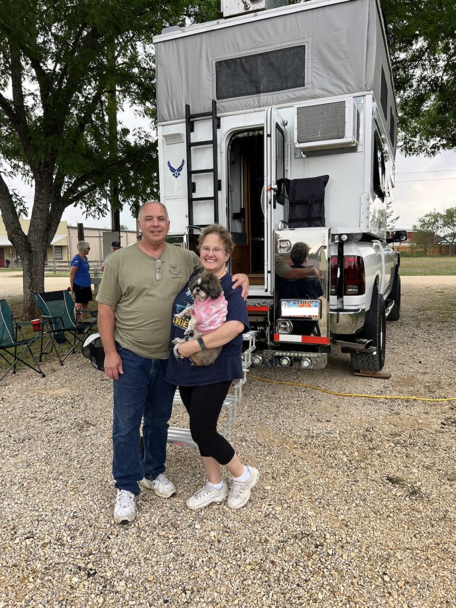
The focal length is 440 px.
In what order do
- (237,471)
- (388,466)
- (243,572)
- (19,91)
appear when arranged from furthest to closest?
(19,91), (388,466), (237,471), (243,572)

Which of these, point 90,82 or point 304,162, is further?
point 90,82

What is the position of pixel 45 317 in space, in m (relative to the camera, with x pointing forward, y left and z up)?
(6.29, 2.63, -0.19)

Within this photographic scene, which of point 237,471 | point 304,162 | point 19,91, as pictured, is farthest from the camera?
point 19,91

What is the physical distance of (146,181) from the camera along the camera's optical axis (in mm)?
9141

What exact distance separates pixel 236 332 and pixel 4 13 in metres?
6.37

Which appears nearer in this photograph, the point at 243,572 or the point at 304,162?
the point at 243,572

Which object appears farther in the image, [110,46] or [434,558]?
[110,46]

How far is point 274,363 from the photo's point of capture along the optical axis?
4203mm

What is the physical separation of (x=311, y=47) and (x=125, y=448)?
13.2 feet

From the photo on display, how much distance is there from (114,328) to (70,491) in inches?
49.1

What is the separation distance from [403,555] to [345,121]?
11.3 feet

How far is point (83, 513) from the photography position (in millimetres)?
2678

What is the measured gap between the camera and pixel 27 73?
26.8 feet

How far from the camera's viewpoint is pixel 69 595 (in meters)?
2.06

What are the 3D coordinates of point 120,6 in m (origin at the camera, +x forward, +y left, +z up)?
(6.52, 1.61, 4.44)

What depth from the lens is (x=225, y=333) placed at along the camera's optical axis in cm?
232

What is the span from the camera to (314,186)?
421 centimetres

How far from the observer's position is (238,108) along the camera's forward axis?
459 cm

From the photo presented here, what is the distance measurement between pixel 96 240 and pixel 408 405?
3330 centimetres

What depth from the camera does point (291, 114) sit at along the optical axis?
14.4 feet

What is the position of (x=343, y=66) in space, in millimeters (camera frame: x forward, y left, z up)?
(4168, -1102, 2263)

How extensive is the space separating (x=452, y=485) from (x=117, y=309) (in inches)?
96.8
